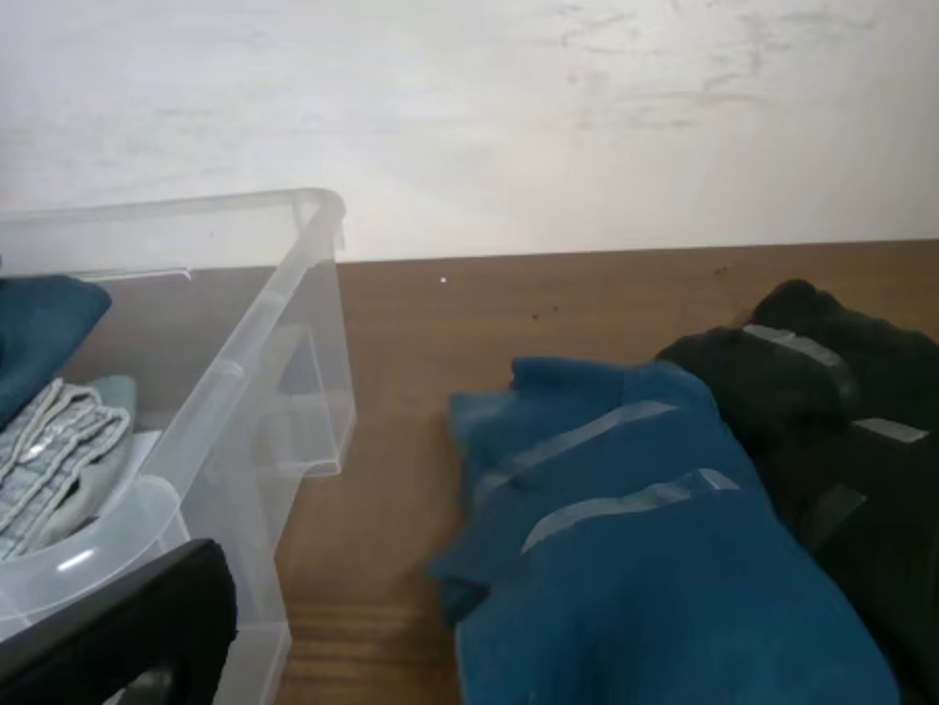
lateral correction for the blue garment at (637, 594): right
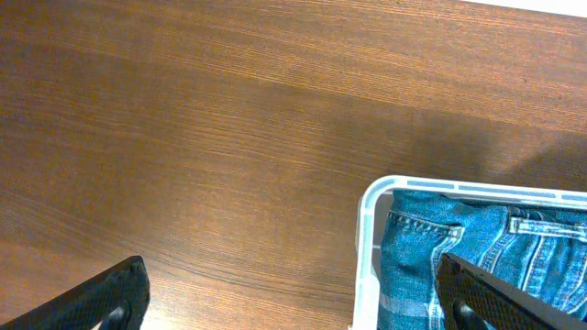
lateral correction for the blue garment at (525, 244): right
